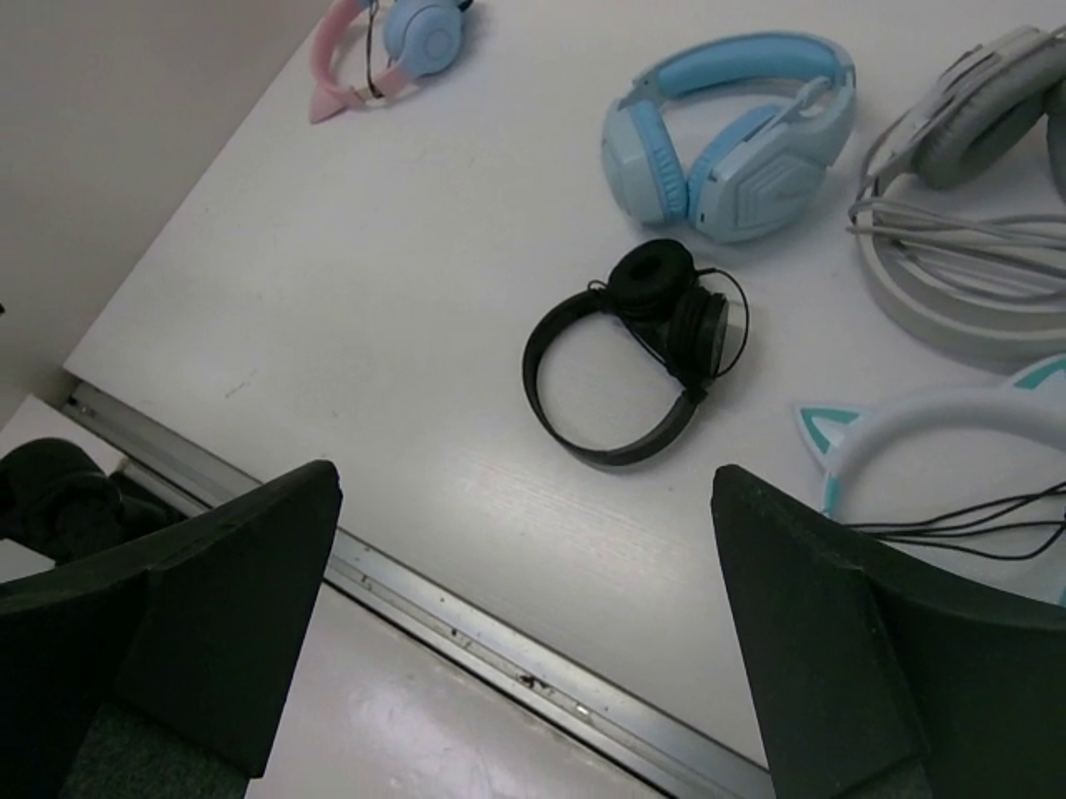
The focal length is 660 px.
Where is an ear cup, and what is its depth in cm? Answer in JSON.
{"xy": [423, 29], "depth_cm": 70.0}
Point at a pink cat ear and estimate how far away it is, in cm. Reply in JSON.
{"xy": [323, 100], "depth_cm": 78.8}
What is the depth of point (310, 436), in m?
0.590
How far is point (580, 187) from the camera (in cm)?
61.4
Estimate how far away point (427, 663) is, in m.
0.470
